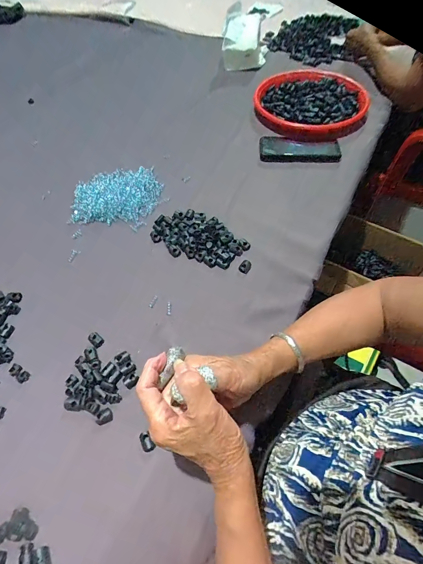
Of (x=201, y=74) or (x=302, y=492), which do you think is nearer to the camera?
(x=302, y=492)

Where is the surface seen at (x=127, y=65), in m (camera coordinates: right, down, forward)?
(-0.312, -0.804, 1.172)

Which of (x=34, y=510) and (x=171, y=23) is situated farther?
(x=171, y=23)

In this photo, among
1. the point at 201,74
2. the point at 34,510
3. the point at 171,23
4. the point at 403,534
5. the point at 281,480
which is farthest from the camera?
the point at 171,23

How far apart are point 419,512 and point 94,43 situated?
1589 millimetres

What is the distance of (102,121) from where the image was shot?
1357 mm

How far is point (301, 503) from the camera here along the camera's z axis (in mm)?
333

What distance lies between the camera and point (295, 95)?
30.57 inches

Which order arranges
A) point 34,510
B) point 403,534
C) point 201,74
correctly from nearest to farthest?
point 403,534 → point 34,510 → point 201,74

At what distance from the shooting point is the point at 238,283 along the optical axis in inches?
20.11

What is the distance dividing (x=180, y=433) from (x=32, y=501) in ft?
1.424

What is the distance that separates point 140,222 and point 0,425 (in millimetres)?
428

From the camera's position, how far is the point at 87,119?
138.0 centimetres

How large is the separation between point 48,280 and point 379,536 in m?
0.588

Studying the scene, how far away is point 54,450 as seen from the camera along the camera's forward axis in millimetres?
575

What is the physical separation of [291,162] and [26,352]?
64.0 cm

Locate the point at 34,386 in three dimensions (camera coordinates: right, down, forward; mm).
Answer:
(-332, 195, 592)

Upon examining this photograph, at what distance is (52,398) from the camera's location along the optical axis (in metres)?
0.599

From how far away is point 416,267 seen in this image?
96.8 cm

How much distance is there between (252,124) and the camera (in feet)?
2.552

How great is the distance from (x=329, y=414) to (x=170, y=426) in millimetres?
221

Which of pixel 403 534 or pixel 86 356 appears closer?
pixel 403 534

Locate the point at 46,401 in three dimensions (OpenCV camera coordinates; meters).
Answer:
(-0.310, 0.225, 0.594)
